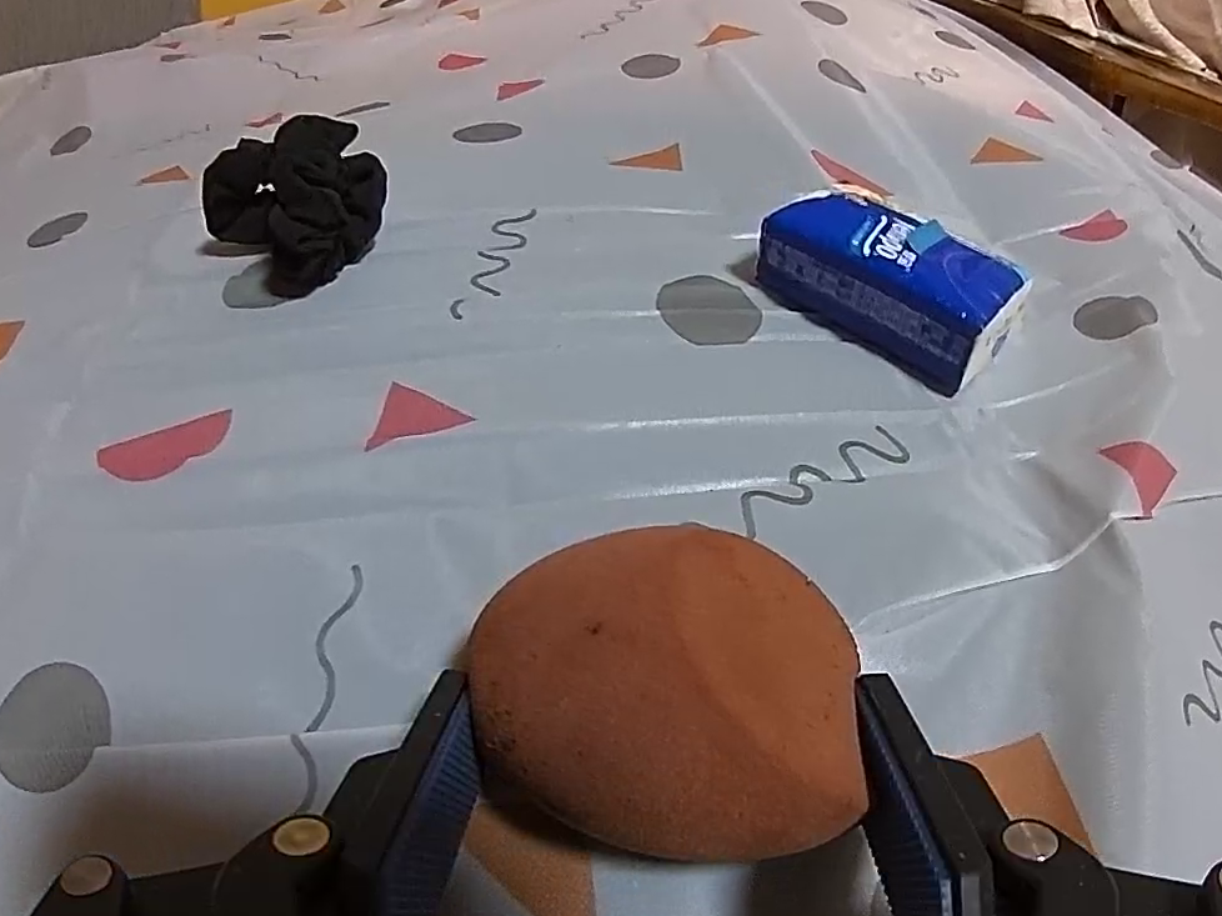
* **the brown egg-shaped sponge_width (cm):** 5.3
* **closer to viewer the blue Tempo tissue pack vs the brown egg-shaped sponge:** brown egg-shaped sponge
